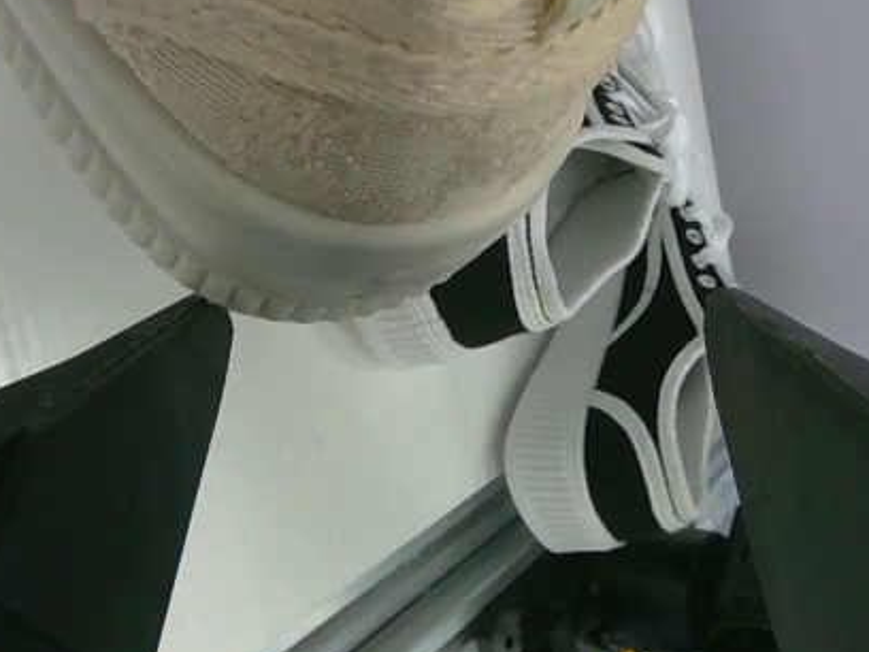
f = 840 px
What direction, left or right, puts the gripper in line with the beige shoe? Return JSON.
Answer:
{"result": "left"}
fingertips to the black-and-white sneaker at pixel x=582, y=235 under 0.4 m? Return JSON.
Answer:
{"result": true}
